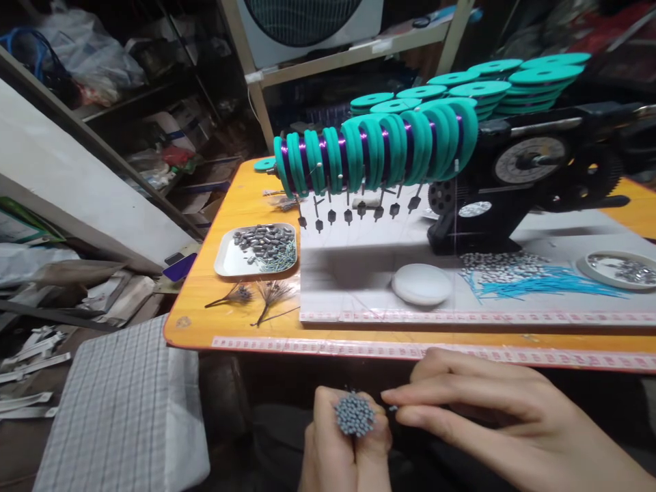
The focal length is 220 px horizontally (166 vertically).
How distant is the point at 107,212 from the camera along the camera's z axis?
23.23 inches

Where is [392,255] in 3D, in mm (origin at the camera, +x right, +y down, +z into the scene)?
(82, 16, 327)

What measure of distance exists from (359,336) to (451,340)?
3.54 inches

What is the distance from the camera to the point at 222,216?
436mm

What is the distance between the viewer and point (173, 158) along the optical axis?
3.125ft

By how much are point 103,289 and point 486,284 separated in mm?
1087

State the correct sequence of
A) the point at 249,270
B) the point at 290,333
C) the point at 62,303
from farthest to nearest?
the point at 62,303, the point at 249,270, the point at 290,333

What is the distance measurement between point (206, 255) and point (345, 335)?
0.921ft

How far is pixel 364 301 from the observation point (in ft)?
0.90

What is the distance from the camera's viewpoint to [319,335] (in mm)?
257

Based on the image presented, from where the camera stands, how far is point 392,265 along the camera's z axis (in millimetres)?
314

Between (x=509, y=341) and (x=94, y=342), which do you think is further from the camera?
(x=94, y=342)

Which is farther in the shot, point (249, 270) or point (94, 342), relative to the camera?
point (94, 342)

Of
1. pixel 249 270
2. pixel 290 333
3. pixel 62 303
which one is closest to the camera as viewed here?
pixel 290 333

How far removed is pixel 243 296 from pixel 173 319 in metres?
0.12

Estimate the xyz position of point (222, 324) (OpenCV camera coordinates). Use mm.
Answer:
(-142, 141, 271)

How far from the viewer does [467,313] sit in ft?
0.88

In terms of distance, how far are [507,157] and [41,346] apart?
43.50 inches

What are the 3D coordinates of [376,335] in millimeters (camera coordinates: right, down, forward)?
(48, 128, 254)

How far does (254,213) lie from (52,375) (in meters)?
0.88

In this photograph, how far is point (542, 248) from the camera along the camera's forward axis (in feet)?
1.09

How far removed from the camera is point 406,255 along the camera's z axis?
1.071 ft
